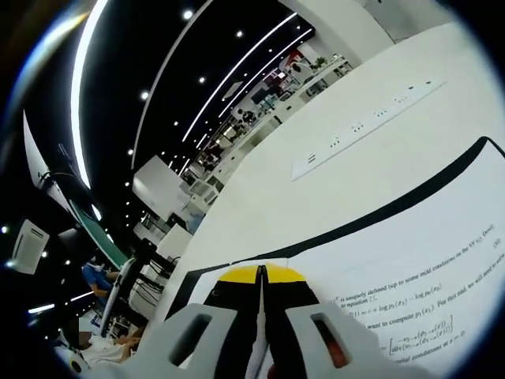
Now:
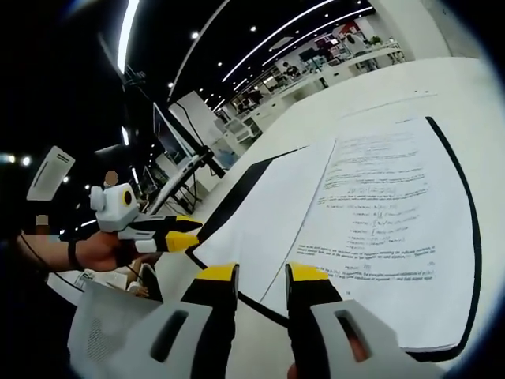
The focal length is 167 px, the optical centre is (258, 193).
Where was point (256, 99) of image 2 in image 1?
[217, 153]
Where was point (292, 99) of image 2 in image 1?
[250, 146]
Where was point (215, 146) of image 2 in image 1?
[186, 211]
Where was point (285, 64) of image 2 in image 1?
[239, 111]
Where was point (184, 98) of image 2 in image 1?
[147, 164]
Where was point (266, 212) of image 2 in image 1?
out of view
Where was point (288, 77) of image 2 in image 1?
[245, 124]
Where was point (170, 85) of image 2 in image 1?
[130, 152]
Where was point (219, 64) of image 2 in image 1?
[175, 123]
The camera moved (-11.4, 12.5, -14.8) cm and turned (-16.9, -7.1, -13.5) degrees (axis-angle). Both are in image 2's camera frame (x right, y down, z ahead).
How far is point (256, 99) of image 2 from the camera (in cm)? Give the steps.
Same point in image 1: (217, 153)
Lens distortion: too large to triangulate
Depth by eye ≈ 452.1 cm
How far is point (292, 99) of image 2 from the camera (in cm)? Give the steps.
Same point in image 1: (250, 146)
Lens distortion: too large to triangulate
Depth by eye ≈ 251.5 cm
